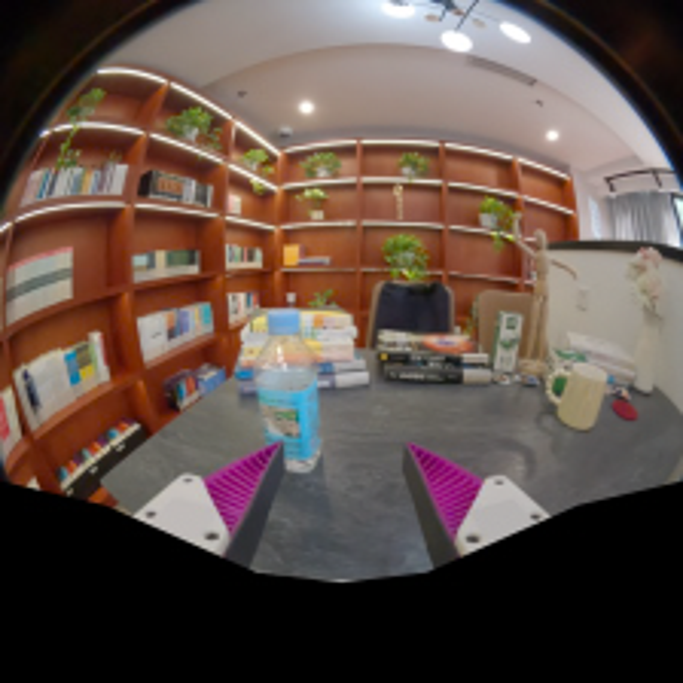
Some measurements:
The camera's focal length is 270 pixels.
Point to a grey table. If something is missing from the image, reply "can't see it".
x=367, y=458
